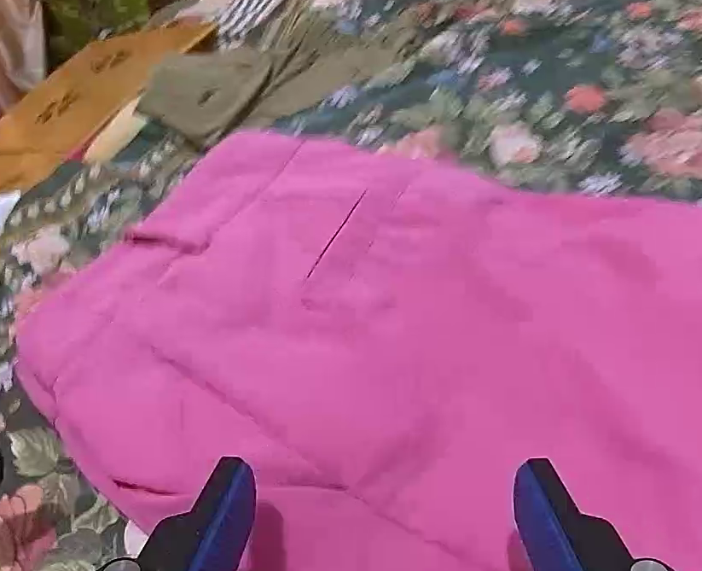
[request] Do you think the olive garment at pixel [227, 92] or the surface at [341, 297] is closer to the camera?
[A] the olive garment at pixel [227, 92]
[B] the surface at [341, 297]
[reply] B
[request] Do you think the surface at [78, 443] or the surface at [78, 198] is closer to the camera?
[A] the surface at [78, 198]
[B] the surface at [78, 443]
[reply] B
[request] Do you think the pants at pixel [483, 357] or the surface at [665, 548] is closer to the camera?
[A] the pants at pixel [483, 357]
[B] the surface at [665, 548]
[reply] B
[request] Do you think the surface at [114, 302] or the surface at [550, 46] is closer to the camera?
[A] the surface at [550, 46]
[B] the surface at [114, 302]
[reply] B
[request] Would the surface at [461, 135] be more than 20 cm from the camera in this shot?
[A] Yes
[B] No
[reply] A
